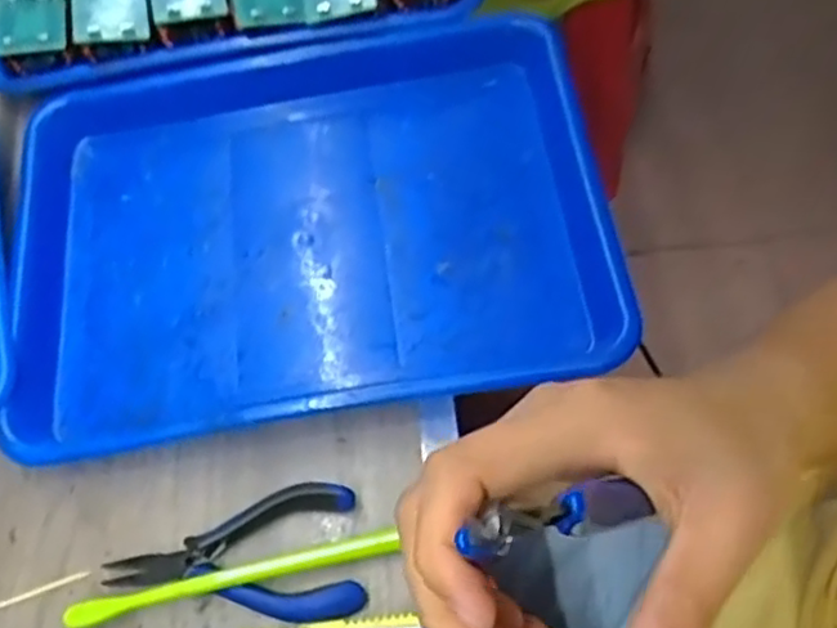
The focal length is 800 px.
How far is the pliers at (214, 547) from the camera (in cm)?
38.2
